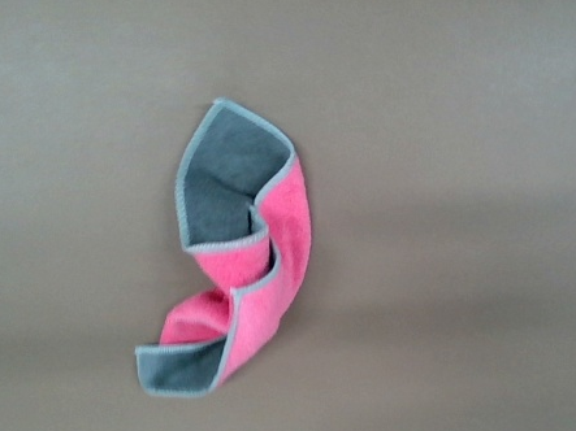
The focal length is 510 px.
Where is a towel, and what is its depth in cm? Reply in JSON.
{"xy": [242, 195], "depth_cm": 36.7}
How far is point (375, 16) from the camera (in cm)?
36.0
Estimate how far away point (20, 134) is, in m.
0.362
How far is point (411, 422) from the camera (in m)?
0.461
